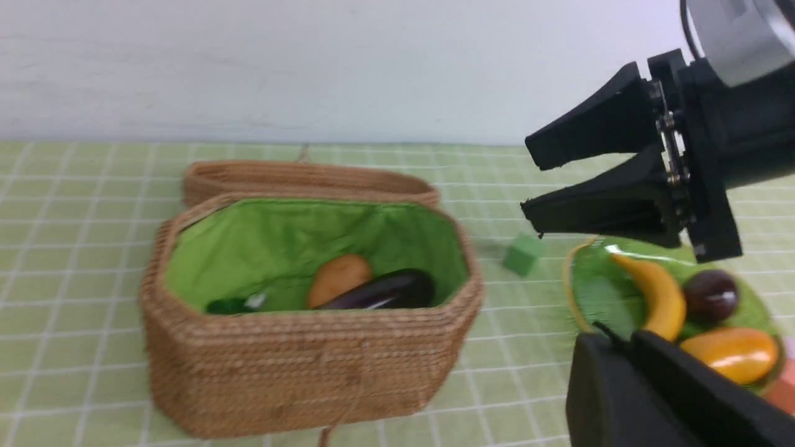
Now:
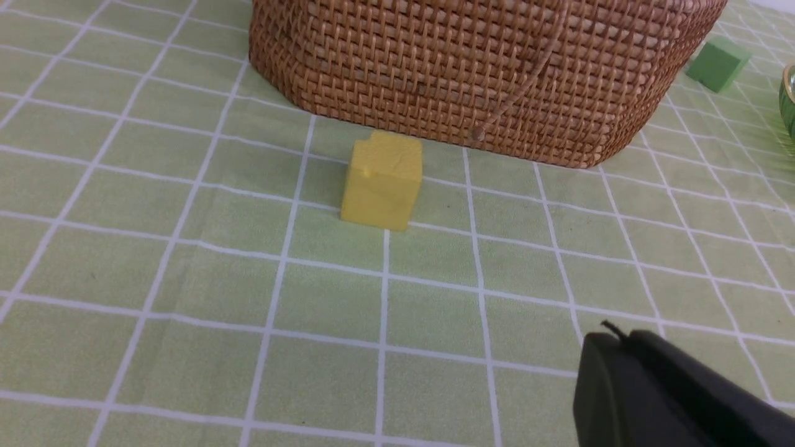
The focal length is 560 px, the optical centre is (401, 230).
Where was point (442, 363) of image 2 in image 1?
out of view
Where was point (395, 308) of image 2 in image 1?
out of view
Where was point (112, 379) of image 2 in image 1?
out of view
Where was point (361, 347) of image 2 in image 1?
out of view
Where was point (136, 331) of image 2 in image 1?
out of view
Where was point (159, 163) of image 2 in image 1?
out of view
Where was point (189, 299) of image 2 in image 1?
out of view
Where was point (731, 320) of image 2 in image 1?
out of view
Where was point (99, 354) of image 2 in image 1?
out of view
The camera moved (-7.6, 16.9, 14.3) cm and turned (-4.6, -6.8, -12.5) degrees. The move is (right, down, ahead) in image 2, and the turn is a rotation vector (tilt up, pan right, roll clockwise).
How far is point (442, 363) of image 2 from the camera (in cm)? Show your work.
In image 1: out of view, so can't triangulate
Depth ~ 24.2 cm
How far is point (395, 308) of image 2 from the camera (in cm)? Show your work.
In image 1: out of view, so can't triangulate
Depth ~ 25.6 cm
